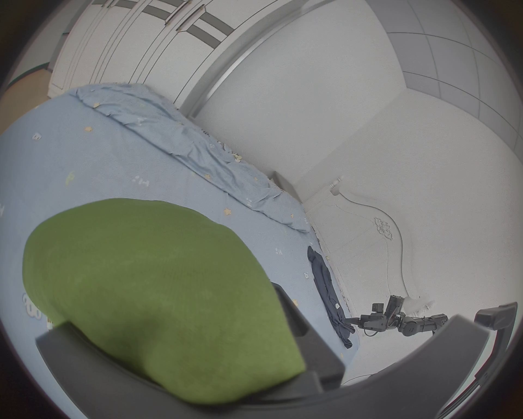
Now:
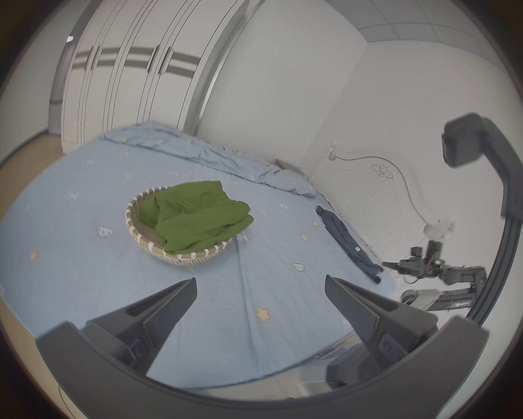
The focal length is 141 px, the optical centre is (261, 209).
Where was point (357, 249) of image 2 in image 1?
[337, 306]
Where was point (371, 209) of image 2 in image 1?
[359, 262]
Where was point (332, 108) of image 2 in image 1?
[349, 139]
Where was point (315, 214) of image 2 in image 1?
[306, 260]
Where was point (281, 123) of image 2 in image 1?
[293, 136]
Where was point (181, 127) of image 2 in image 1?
[180, 103]
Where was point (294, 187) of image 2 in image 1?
[292, 221]
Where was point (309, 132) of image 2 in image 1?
[317, 154]
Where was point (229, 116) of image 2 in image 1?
[241, 108]
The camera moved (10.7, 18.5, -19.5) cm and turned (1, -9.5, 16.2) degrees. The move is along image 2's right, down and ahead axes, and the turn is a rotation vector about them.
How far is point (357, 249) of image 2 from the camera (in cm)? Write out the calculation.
Same point in image 1: (337, 306)
Lens distortion: too large to triangulate
Depth by eye ≈ 80.5 cm
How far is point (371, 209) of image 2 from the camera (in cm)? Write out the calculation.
Same point in image 1: (359, 262)
Lens distortion: too large to triangulate
Depth by eye ≈ 99.3 cm
